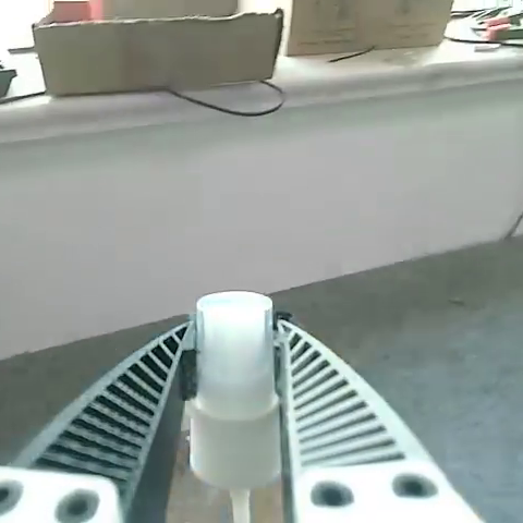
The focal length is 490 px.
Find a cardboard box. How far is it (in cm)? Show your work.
Pixel: (87, 57)
Opposite edges: (35, 48), (278, 48)
Apparent size = 278 - 35 = 243 px
Actual size ≈ 18.4 cm
Distance from the camera = focal length · actual size / apparent size = 490 · 18.4 / 243 = 37.1 cm
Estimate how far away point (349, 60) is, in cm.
49.2
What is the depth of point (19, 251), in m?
0.474
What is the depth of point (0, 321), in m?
0.507
